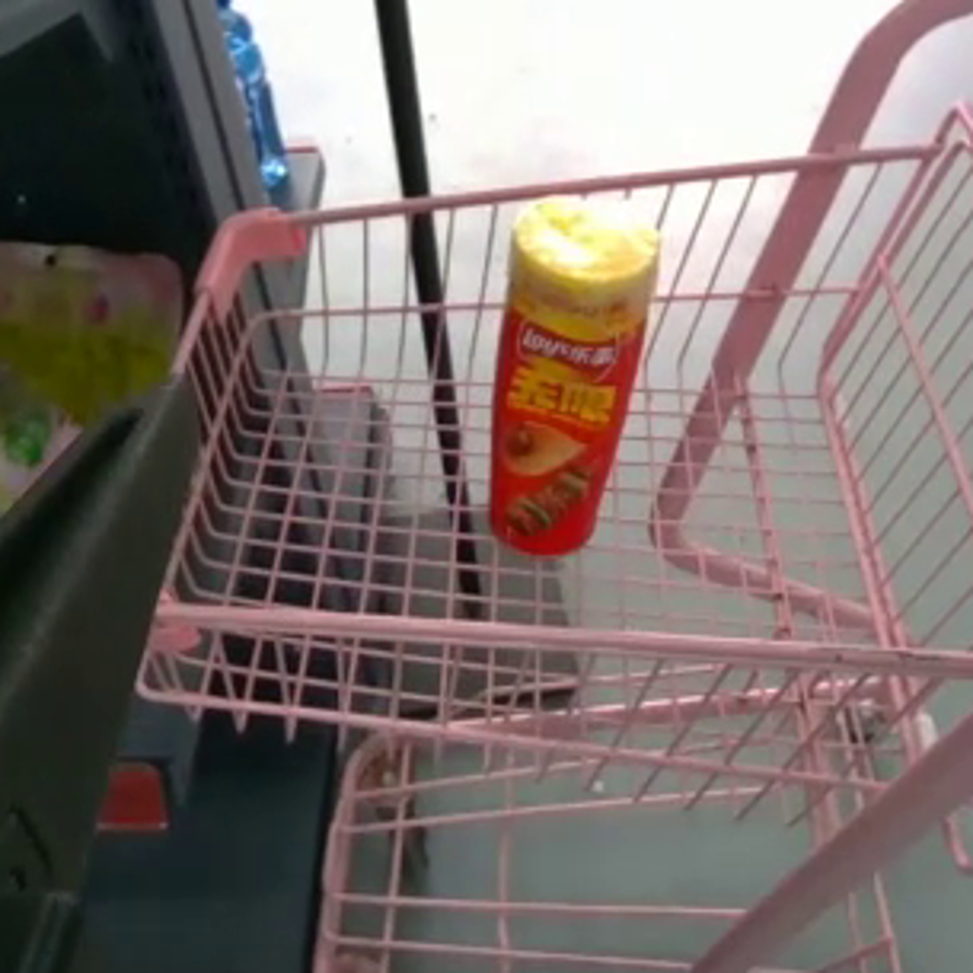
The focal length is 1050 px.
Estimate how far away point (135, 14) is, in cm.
56.5
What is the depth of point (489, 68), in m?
2.262
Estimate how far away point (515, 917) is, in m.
0.984
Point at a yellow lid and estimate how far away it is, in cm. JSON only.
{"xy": [588, 256], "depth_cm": 46.3}
